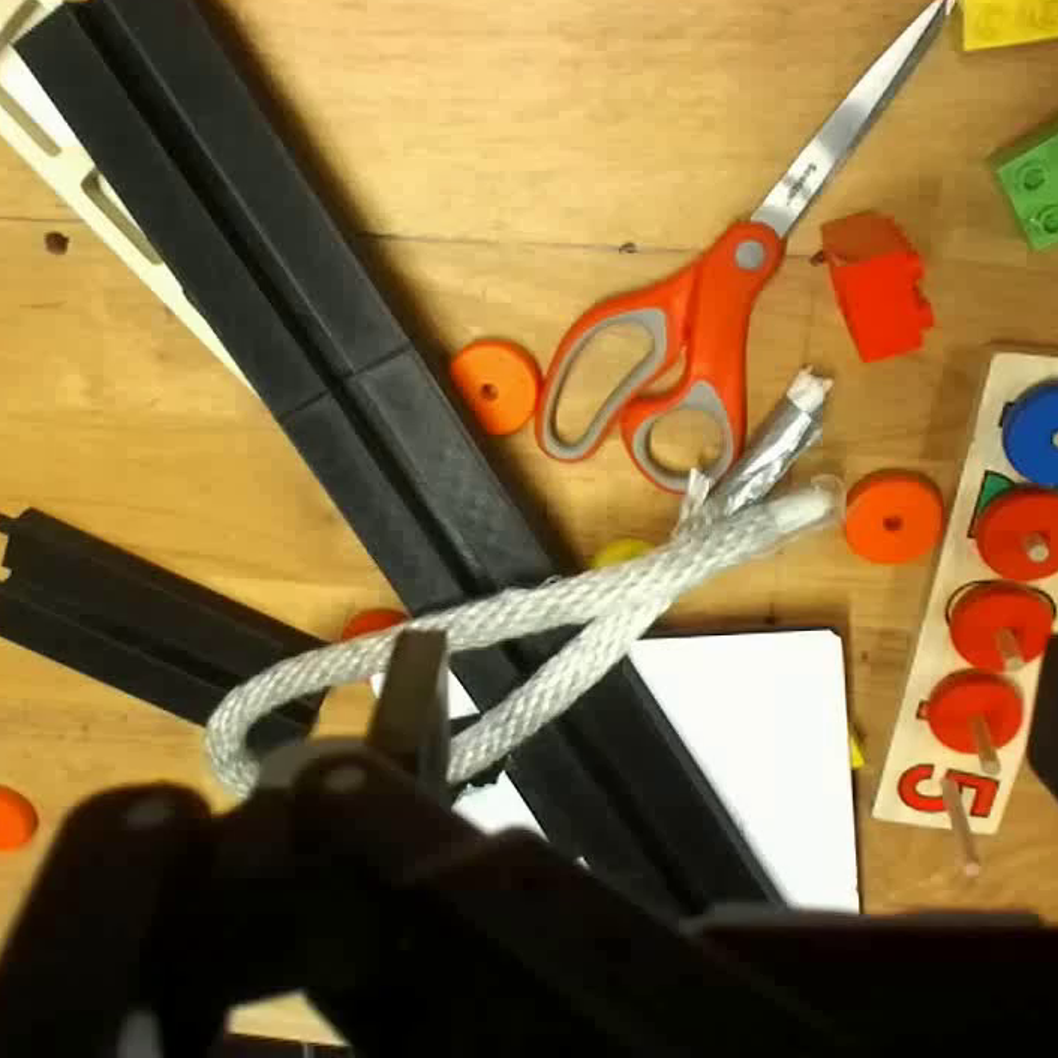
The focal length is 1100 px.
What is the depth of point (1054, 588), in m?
0.424
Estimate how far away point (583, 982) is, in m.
0.080
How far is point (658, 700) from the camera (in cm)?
46.0
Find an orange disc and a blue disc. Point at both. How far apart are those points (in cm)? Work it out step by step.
Orange disc: at (498, 373), depth ≈ 41.9 cm
Blue disc: at (1057, 426), depth ≈ 38.7 cm
Difference in the image plane ≈ 19.9 cm
Depth difference = 41.9 − 38.7 = 3.2 cm
Total distance = √(difference in the image plane² + depth difference²) = √(19.9² + 3.2²) = 20.2 cm
